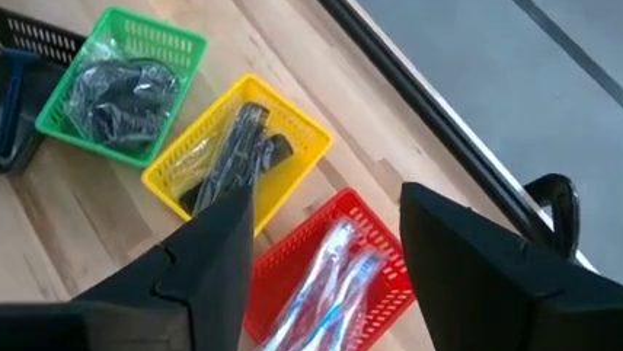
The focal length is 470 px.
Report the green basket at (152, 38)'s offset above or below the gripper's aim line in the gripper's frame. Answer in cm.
4.0 cm down.
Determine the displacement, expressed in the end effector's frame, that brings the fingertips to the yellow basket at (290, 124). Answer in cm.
0.9 cm to the left, 11.8 cm down, 35.6 cm forward.
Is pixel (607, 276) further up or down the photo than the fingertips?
Down.
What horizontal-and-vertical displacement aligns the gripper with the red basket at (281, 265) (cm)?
1.7 cm to the left, 23.4 cm down.
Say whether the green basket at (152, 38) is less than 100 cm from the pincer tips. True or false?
True.
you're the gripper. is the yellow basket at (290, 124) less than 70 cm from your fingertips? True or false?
True.
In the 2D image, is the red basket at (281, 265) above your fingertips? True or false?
False.
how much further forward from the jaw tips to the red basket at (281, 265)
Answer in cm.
~28.0 cm.
